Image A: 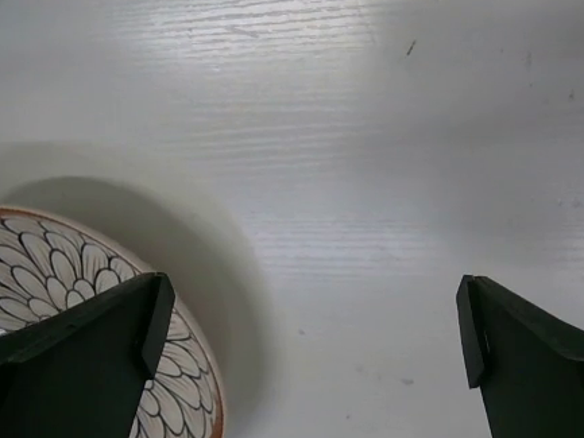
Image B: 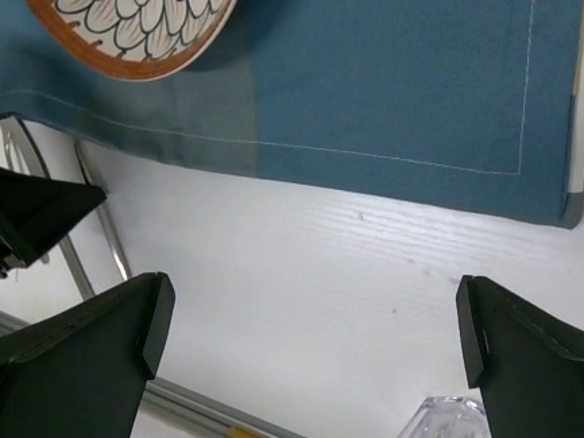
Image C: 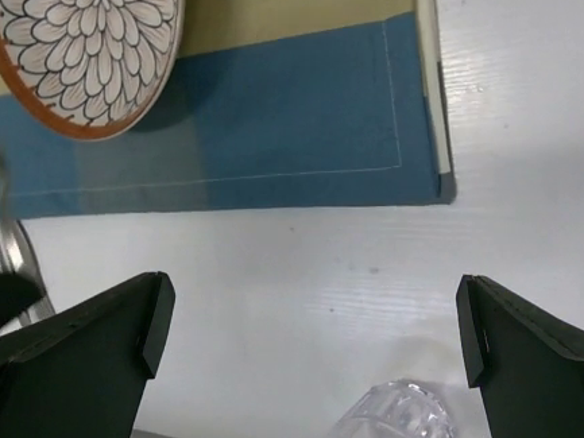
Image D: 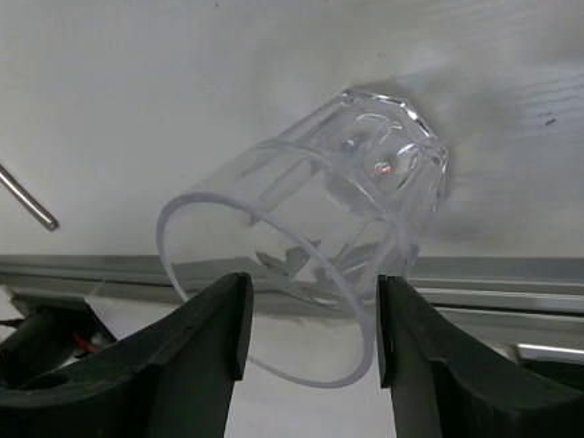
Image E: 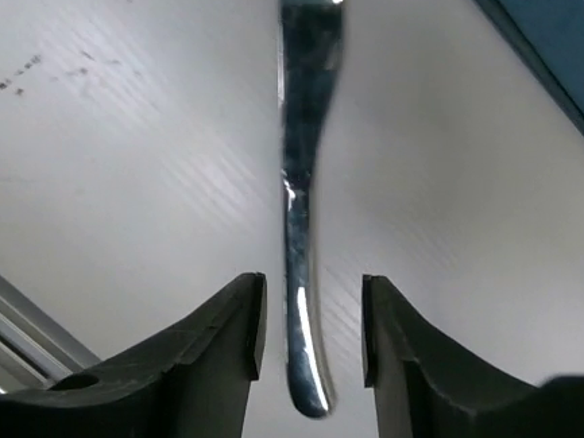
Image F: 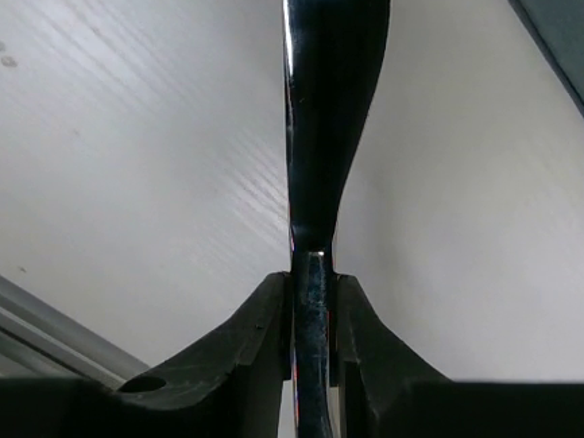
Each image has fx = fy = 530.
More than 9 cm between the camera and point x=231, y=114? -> Yes.
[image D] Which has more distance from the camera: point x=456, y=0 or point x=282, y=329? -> Point x=282, y=329.
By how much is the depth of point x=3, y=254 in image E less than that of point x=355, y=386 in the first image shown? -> 6.2 cm.
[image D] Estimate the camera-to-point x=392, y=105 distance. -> 20.1 cm.
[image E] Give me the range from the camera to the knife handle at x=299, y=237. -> 21.2 cm.
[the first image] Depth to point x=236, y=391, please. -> 32.8 cm.
